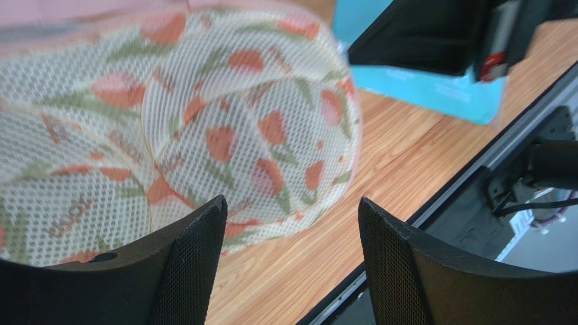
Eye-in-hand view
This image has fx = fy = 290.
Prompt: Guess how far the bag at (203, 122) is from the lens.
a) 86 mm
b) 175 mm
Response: b)

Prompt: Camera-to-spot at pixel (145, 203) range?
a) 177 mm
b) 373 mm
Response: a)

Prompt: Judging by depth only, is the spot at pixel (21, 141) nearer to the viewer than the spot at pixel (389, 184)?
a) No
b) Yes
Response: b)

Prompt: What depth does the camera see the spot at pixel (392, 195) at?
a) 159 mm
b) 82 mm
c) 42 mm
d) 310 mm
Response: d)

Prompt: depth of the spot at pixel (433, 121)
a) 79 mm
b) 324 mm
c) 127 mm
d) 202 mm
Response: b)

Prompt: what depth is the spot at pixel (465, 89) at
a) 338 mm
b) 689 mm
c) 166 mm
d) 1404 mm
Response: a)

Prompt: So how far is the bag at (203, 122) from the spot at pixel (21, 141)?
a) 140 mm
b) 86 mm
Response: b)

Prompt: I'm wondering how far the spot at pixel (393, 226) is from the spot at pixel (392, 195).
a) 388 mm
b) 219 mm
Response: b)

